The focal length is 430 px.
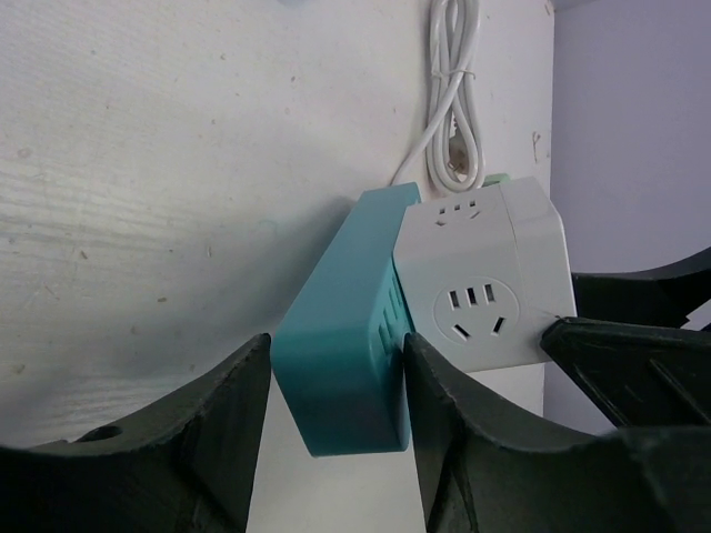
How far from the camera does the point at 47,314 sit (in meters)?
0.138

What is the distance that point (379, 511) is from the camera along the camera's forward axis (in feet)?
0.956

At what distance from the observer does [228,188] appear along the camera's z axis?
19.5cm

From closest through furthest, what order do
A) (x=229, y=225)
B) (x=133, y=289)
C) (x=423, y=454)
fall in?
(x=423, y=454), (x=133, y=289), (x=229, y=225)

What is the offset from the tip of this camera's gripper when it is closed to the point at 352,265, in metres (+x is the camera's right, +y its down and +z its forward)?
(0.005, -0.026, 0.011)

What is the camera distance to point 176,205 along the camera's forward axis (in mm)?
174

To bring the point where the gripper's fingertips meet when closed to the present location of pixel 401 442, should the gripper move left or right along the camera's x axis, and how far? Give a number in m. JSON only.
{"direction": "right", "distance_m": 0.020}

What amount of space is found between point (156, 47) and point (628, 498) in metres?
0.198

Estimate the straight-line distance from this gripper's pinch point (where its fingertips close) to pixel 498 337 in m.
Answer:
0.059

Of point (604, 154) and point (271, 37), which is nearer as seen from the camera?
point (271, 37)

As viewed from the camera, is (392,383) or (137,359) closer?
(392,383)

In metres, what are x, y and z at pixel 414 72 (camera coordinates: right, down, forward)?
(0.040, -0.152, 0.332)

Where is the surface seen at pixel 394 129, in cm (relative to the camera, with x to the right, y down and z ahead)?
(2.3, -10.0, 30.8)

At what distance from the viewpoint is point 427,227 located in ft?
0.560

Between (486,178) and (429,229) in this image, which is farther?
(486,178)

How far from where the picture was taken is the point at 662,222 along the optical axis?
24.71 inches

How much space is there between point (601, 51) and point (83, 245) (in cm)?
81.8

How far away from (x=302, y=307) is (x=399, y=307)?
0.035 metres

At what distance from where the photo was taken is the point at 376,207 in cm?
21.8

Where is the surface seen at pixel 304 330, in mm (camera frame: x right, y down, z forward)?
(-17, 17, 126)

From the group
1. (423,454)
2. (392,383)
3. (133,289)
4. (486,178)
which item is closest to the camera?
(423,454)

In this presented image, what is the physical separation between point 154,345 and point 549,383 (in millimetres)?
668

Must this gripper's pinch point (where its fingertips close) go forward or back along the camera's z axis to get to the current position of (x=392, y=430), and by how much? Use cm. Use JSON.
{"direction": "back", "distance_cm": 1.9}

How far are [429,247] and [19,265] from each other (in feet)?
0.433

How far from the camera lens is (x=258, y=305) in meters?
0.208

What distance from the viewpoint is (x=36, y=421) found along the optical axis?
0.136m

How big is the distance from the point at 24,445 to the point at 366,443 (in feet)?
0.349
